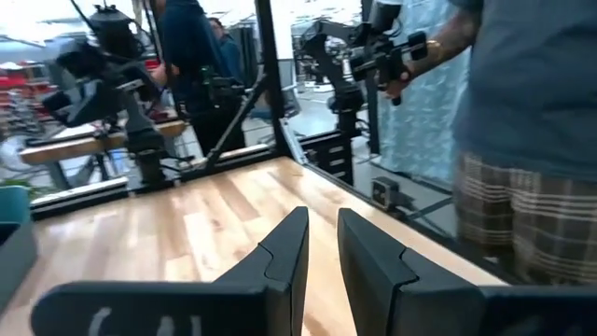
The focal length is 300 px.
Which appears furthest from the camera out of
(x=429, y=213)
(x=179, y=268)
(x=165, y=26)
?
(x=429, y=213)

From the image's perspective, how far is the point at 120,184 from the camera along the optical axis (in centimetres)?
77.7

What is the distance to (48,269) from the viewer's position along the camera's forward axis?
0.489m

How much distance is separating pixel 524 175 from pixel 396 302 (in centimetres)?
64.9

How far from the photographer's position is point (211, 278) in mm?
427

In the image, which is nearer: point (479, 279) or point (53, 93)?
point (479, 279)

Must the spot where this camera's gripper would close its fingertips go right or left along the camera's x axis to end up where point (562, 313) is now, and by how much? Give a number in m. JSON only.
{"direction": "right", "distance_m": 0.022}

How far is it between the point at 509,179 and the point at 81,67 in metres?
0.799

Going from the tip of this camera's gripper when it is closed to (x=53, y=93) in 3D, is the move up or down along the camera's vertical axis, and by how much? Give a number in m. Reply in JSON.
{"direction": "up", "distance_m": 0.146}

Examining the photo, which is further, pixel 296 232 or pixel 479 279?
pixel 479 279

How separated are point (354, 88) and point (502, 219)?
54.1cm

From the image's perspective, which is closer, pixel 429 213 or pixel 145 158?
pixel 145 158

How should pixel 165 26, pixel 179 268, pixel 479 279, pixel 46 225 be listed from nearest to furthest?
1. pixel 479 279
2. pixel 179 268
3. pixel 46 225
4. pixel 165 26

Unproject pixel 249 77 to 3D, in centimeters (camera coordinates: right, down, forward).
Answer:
(-39.5, -72.5, 233.8)

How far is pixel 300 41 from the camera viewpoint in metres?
1.025

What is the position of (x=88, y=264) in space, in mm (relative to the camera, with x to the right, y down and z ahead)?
(-347, 153, 489)

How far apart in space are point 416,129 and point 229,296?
276.5cm

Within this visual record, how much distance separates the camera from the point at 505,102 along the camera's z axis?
56.2 cm

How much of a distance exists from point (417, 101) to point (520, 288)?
8.853 ft

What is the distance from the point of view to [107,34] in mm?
510

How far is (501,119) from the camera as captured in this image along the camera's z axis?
58.0cm

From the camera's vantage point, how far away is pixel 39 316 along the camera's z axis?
36 mm

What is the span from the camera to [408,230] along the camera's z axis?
1.592 feet

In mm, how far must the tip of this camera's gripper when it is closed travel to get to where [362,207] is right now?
476

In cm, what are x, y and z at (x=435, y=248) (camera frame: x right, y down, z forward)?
(19.4, 11.2, 43.3)

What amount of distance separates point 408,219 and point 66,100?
0.603m

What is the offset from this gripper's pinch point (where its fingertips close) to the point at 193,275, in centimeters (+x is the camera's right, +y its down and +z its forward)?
(-16.5, 13.3, 32.6)
